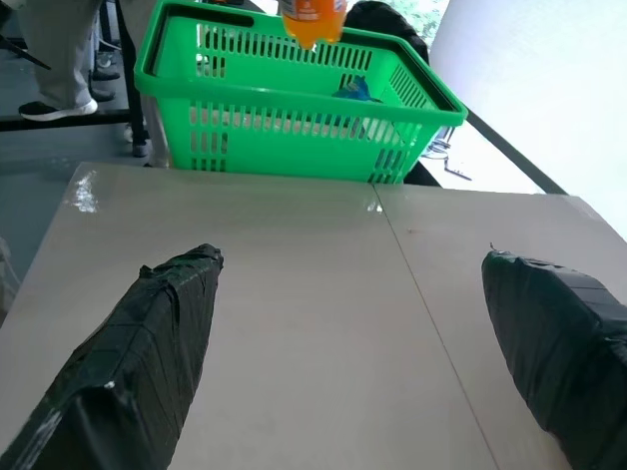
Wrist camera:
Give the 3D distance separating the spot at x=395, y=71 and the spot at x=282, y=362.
23.7 inches
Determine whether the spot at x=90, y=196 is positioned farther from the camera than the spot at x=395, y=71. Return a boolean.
false
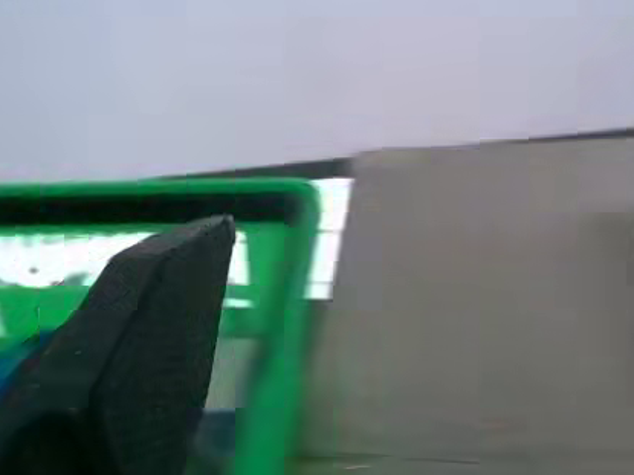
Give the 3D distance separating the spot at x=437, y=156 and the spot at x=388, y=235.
5.7 inches
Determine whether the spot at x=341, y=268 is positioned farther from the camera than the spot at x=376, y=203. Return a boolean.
false
